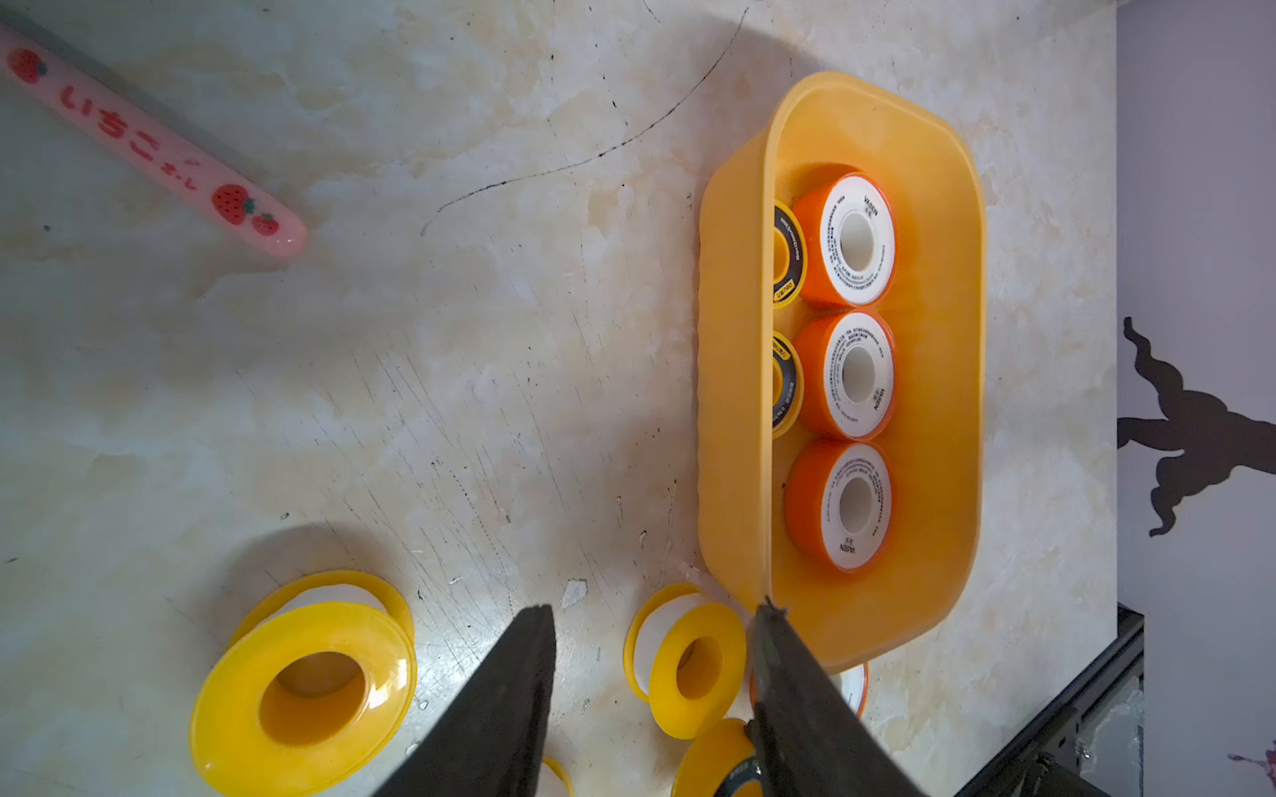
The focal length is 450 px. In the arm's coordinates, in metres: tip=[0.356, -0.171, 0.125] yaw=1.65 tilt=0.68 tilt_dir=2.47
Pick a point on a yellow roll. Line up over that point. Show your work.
Yellow roll: pixel (303, 701)
Spot straight below the gripper: (520, 514)
Gap right in the image: about -0.075 m
Gap up in the image: about -0.049 m
Image right, in the arm's axes = (cos(yaw), sin(yaw)) = (cos(1.65), sin(1.65)) = (-0.079, 0.997)
Image up, in the arm's axes = (-sin(yaw), cos(yaw)) = (-0.997, -0.079)
Move = gap right * image right + gap up * image up = -0.075 * (-0.079, 0.997) + (-0.049) * (-0.997, -0.079) = (0.055, -0.071) m
Goal = tip + move = (0.356, -0.171) + (0.055, -0.071) = (0.411, -0.242) m
Distance to move = sqrt(0.055^2 + (-0.071)^2) = 0.090 m
Lined up to begin with (within 0.02 m)? 0.090 >= 0.02, so no
